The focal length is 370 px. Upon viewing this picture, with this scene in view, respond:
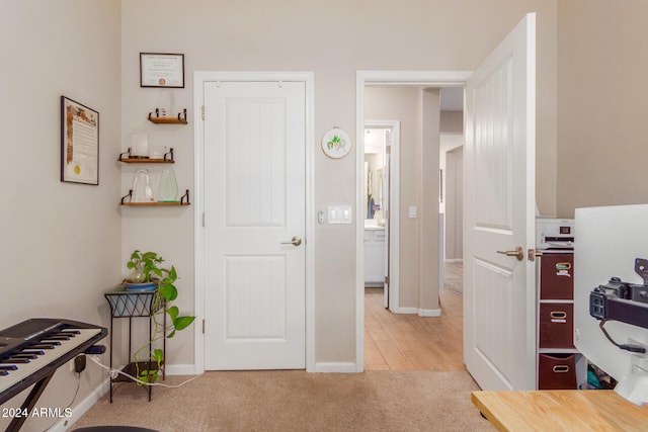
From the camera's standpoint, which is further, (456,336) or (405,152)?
(405,152)

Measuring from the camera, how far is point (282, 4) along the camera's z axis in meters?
2.61

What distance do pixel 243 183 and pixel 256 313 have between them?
0.93m

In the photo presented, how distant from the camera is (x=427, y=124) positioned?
4.04 meters

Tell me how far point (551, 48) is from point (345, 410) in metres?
2.79

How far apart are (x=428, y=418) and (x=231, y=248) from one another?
1.65m

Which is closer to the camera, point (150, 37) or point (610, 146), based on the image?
point (610, 146)

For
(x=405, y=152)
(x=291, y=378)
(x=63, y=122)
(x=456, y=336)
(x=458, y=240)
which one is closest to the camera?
(x=63, y=122)

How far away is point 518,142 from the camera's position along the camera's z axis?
6.21 feet

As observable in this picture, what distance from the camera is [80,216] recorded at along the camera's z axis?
212 centimetres

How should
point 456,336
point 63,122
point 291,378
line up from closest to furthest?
point 63,122
point 291,378
point 456,336

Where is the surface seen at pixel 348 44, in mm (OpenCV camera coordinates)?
(176, -1222, 2625)

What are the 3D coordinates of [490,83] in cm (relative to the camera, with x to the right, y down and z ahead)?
(101, -81, 225)

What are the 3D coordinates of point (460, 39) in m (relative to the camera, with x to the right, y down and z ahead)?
(0.97, -1.25, 2.63)

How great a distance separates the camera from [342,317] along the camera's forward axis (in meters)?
2.66

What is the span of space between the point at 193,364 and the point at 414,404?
4.99ft

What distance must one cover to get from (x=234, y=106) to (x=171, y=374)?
1945 mm

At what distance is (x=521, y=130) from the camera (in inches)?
73.4

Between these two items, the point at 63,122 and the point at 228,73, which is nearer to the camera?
the point at 63,122

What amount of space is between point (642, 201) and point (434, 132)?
7.63 ft

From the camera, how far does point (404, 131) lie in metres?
4.16

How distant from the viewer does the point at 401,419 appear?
2070 mm

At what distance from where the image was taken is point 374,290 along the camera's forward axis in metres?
5.35
